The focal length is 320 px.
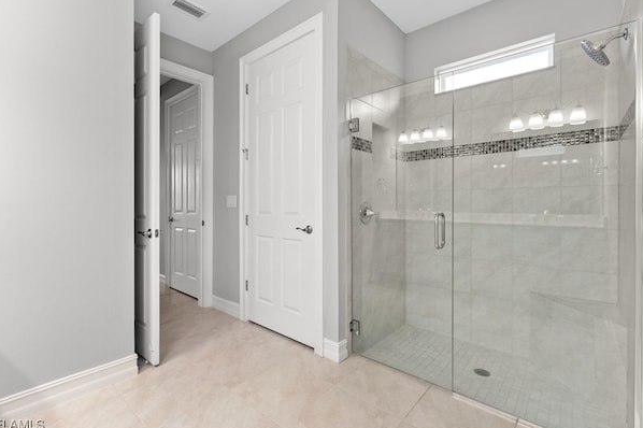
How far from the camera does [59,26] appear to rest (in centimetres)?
167

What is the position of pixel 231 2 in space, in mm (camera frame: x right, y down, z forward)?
(-722, -1696, 2480)

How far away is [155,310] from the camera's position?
2051mm

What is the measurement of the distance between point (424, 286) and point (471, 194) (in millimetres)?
709

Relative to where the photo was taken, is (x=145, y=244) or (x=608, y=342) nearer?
(x=608, y=342)

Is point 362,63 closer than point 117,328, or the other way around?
point 117,328

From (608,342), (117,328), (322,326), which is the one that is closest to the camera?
(608,342)

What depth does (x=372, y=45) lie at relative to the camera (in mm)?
2557

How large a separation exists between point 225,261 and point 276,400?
167 cm

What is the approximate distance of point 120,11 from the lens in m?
1.87

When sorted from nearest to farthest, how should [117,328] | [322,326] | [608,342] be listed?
1. [608,342]
2. [117,328]
3. [322,326]

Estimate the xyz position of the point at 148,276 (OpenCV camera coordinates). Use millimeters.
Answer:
(-1146, 416, 2070)

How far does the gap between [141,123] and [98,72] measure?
0.40 m

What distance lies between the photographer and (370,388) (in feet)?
6.22

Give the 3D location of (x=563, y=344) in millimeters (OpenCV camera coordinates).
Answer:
(1263, 680, 1689)

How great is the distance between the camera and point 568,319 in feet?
5.53

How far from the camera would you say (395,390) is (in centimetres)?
187

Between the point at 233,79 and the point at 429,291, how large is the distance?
2.56 meters

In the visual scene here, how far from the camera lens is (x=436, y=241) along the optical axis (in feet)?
6.87

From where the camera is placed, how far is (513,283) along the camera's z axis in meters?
1.88

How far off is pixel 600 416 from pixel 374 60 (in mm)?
2603

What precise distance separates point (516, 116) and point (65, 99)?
2.55m
